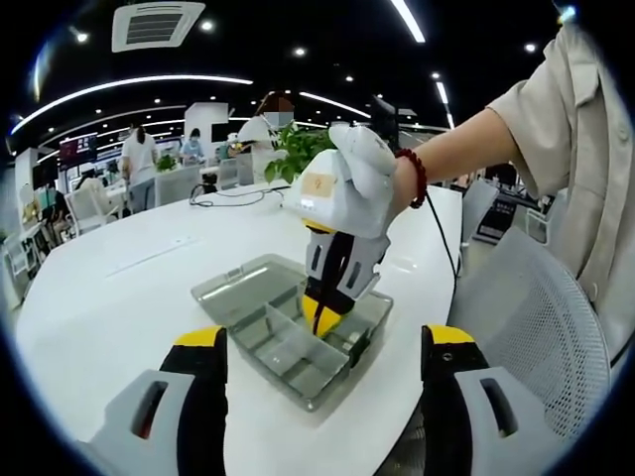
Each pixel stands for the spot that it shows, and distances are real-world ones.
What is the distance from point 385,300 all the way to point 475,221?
3.530 ft

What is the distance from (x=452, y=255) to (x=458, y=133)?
0.371 meters

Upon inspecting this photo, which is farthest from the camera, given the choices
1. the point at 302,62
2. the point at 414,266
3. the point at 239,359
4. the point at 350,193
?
the point at 302,62

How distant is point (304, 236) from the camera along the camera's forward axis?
0.531 metres

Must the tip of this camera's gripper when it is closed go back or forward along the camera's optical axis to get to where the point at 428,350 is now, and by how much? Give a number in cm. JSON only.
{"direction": "back", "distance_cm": 3.7}

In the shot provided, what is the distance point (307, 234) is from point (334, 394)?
16.27 inches

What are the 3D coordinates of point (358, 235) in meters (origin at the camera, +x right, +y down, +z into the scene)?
(0.026, -0.001, 0.148)

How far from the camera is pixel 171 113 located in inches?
151.43

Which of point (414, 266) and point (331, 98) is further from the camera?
point (331, 98)

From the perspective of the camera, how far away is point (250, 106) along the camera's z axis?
453.2 centimetres

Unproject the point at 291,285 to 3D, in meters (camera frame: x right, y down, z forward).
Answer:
(-0.045, 0.069, 0.294)

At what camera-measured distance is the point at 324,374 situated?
0.622ft

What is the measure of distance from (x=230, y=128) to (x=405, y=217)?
12.520 feet

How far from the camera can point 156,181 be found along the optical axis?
1180mm

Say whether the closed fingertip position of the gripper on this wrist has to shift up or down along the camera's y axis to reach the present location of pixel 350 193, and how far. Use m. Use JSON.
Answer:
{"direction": "up", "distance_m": 0.086}

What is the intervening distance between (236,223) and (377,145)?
22.55 inches

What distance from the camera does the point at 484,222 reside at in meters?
2.382

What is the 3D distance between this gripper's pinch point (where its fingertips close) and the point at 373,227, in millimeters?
78

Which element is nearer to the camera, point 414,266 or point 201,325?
point 201,325

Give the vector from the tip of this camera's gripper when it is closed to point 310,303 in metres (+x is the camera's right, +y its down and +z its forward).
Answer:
(-0.017, 0.011, 0.097)

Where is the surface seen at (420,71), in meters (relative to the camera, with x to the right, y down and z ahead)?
(1.934, -3.280, 2.832)

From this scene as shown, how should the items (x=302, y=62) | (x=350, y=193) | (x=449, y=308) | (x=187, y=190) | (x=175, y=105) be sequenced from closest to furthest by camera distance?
(x=350, y=193)
(x=449, y=308)
(x=187, y=190)
(x=302, y=62)
(x=175, y=105)

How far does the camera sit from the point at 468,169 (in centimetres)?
17.6

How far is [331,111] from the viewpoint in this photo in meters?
4.883

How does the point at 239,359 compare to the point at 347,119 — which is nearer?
the point at 239,359

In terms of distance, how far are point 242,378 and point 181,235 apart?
19.21 inches

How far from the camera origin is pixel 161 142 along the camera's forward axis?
13.238 ft
